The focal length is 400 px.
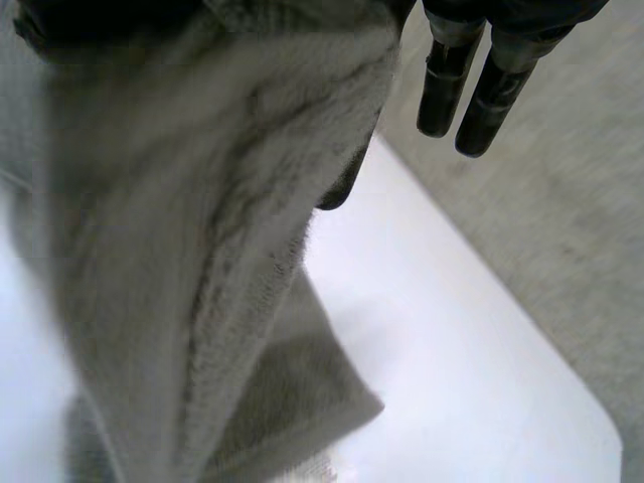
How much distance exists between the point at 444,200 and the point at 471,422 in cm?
39.7

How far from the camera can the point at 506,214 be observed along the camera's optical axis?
2.030ft

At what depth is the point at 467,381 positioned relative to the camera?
1.341ft

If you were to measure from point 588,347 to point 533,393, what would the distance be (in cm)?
17.1

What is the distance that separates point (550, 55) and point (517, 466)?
527 mm

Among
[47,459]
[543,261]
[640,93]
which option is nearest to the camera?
[47,459]

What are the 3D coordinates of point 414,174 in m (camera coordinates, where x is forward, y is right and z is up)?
(0.706, 0.170, 0.113)

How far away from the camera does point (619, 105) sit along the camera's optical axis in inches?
20.28

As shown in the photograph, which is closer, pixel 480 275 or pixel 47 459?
pixel 47 459

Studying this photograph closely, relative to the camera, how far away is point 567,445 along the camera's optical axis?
442mm

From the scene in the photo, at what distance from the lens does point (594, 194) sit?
54.4 cm

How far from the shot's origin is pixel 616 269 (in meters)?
0.539

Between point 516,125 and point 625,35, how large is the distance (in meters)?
0.158

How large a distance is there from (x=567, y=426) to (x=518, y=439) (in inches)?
4.88

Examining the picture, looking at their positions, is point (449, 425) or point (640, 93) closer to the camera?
point (449, 425)

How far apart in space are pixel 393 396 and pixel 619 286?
40.8cm

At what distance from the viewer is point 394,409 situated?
329 mm

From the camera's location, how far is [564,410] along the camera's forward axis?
0.489 m

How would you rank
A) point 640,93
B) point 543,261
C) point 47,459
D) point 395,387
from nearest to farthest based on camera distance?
point 47,459
point 395,387
point 640,93
point 543,261

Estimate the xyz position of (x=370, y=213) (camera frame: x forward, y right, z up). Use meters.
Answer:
(0.543, 0.071, 0.033)

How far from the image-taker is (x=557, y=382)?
0.530 metres

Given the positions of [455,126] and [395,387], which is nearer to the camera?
[395,387]

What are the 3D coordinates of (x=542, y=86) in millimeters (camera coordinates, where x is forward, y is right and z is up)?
(566, 323, 219)
